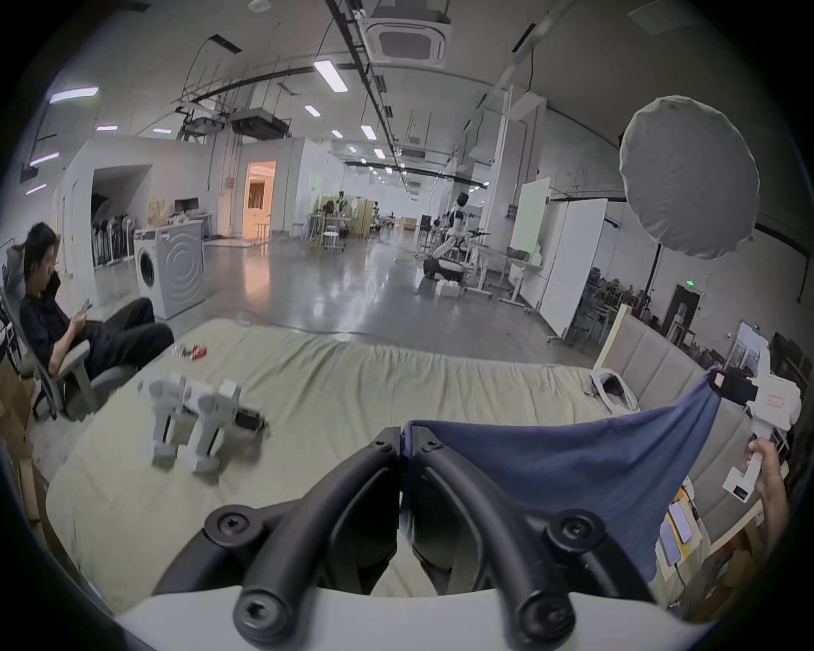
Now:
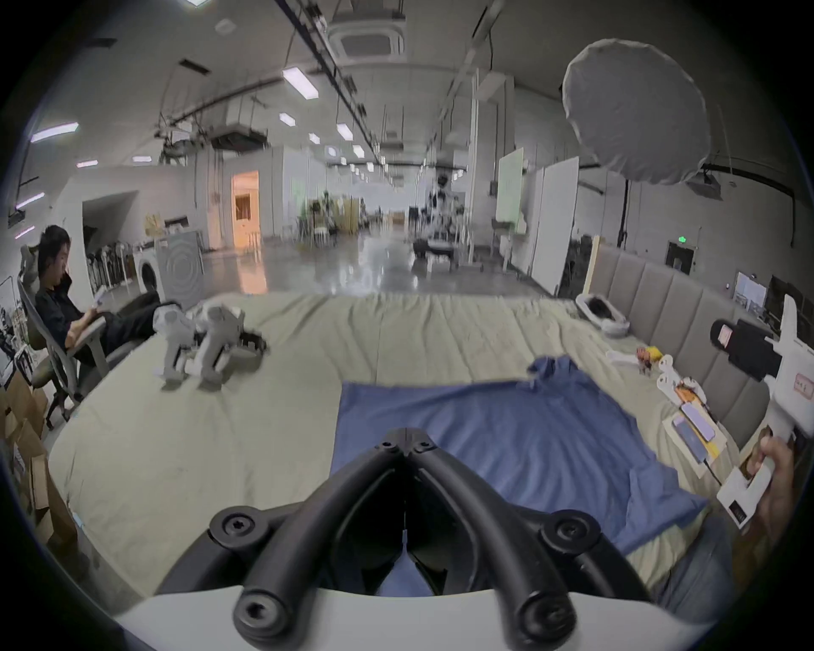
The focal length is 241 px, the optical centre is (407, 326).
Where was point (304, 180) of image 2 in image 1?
[320, 176]
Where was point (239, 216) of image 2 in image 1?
[251, 204]
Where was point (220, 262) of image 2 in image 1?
[225, 252]
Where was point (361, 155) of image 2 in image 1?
[382, 157]
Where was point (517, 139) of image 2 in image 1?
[541, 163]
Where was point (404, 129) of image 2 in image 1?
[428, 136]
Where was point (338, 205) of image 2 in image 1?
[352, 207]
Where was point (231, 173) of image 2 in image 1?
[248, 159]
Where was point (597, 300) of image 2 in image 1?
[612, 377]
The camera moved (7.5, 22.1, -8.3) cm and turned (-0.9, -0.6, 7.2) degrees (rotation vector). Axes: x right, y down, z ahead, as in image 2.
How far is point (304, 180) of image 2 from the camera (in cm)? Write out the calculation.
Match in image 1: (320, 176)
Lens distortion: too large to triangulate
Estimated depth ≈ 587.1 cm
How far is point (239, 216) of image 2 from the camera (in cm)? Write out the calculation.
Match in image 1: (251, 204)
Lens distortion: too large to triangulate
Estimated depth ≈ 540.1 cm
